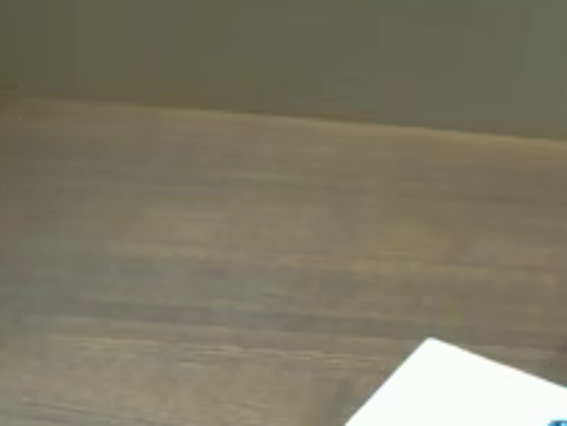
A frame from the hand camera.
Query: Nearer to camera: the surface at (186, 269), or the surface at (554, 424)?
Result: surface at (554, 424)
Query: Order the surface at (360, 222) and the surface at (266, 352) by distance to the camera: which is closest?
Result: surface at (266, 352)
Query: From the camera's point of view, is the surface at (305, 258) or the surface at (51, 120) farther away?
Result: surface at (51, 120)
Query: Is it more than 50 inches from the camera to the surface at (228, 233)? Write 1 for yes and 0 for no.
Result: 0
Query: Checking: how far is the surface at (360, 222) from the surface at (266, 352)? (in inches) Leave out the unit.
Result: 5.0
